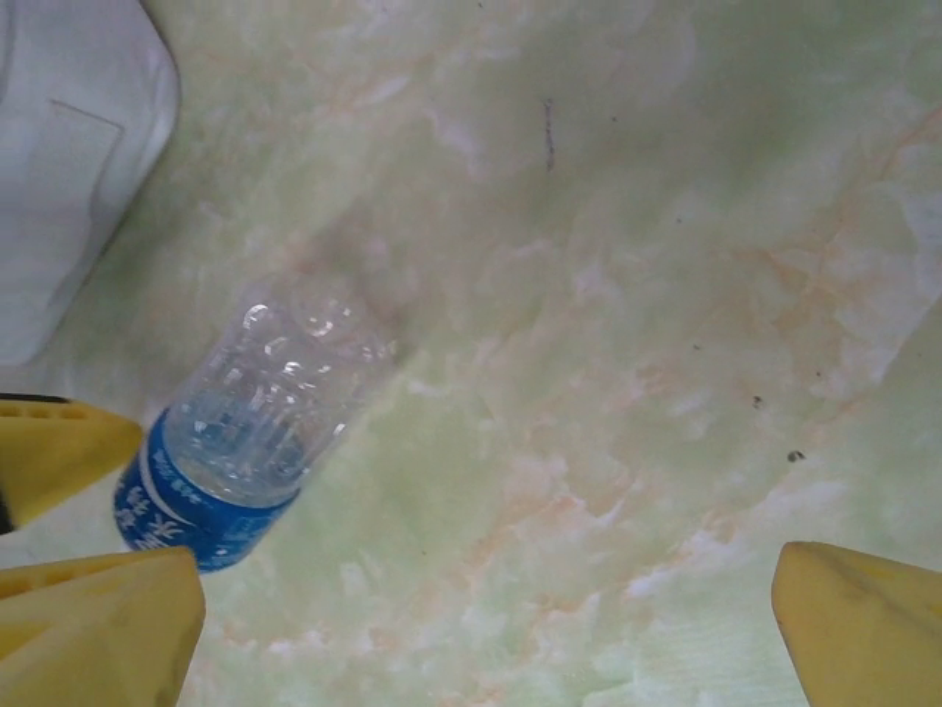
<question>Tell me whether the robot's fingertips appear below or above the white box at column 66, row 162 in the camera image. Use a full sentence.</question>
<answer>The robot's fingertips appear below the white box at column 66, row 162 in the camera image.</answer>
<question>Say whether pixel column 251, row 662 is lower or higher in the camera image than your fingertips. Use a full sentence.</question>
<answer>In the camera image, pixel column 251, row 662 appears lower than the fingertips.</answer>
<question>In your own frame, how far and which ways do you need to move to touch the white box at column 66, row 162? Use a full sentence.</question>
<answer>In the end effector's own frame, reaching the white box at column 66, row 162 takes a move of 21.2 cm to the left, 3.9 cm up and 23.7 cm forward.</answer>
